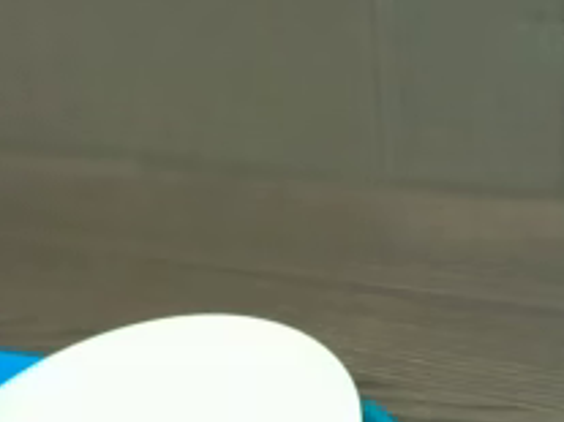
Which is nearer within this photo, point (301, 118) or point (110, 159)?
point (301, 118)

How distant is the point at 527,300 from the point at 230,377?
186 mm

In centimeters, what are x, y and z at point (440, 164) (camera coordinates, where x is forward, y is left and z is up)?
(67.8, -12.4, 3.6)

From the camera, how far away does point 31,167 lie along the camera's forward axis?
2.797 feet

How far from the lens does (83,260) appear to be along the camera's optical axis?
25.26 inches

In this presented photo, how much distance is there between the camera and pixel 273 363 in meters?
0.43

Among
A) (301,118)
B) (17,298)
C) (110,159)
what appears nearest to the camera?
(17,298)

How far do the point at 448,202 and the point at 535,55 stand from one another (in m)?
0.12

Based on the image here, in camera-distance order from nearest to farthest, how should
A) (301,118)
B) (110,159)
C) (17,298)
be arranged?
1. (17,298)
2. (301,118)
3. (110,159)

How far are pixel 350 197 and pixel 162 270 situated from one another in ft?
0.53

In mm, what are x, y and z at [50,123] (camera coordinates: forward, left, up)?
(882, 213, 82)

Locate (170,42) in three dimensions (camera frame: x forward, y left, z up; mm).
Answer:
(772, 90, 142)

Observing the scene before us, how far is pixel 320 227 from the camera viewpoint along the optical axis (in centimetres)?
64.3

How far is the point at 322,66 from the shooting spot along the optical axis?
701 millimetres

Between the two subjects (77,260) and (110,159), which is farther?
(110,159)

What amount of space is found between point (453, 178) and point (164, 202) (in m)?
0.23

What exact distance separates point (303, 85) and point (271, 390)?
355mm

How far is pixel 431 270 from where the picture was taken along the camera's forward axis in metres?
0.56

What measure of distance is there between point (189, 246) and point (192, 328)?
0.633 feet

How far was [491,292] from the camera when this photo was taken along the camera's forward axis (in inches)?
20.44

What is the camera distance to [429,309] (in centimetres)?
51.3

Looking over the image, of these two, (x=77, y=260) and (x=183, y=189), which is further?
(x=183, y=189)

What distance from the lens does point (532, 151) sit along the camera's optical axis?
0.63 meters
